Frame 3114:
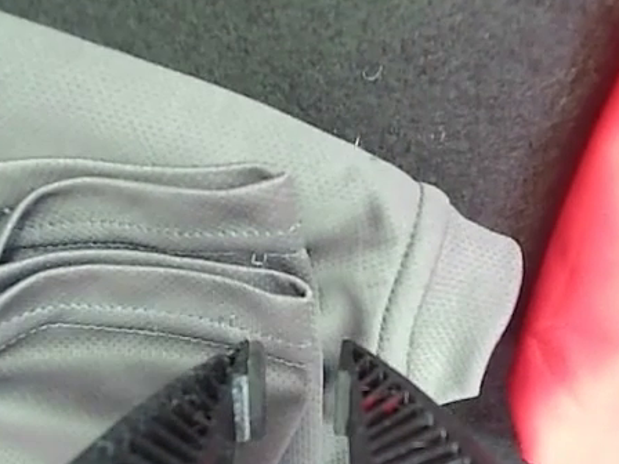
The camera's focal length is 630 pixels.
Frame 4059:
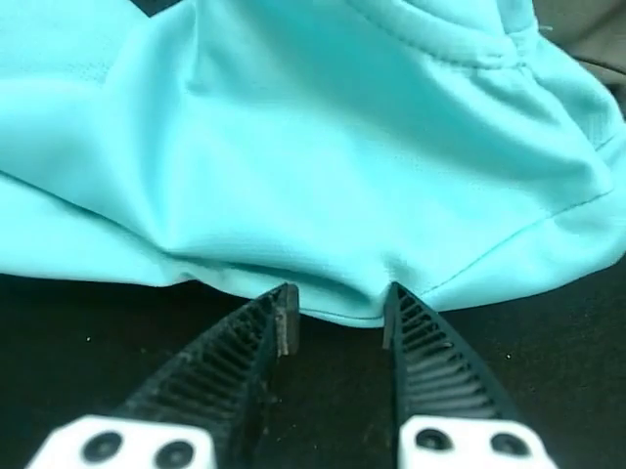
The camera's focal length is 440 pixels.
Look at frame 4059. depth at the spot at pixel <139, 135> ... 14.1 centimeters
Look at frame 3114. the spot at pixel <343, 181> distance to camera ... 13.1 centimeters
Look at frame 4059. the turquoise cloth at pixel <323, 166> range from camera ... 14.8 centimeters
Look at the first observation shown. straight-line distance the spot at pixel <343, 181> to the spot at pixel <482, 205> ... 4.4 centimeters
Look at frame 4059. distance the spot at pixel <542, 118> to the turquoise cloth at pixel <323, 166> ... 6.9 centimeters
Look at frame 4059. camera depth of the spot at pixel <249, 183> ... 14.4 centimeters
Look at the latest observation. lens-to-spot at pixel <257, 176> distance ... 14.5 centimeters
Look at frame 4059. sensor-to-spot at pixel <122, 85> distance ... 14.0 centimeters
